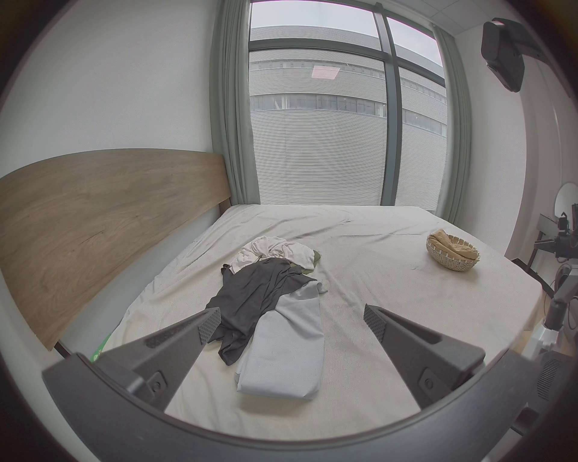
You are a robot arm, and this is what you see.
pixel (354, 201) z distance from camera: 60 inches
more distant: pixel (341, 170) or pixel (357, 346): pixel (341, 170)
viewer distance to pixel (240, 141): 45 inches
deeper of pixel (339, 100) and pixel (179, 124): pixel (339, 100)
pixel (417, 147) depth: 47 inches
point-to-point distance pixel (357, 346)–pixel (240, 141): 57 inches
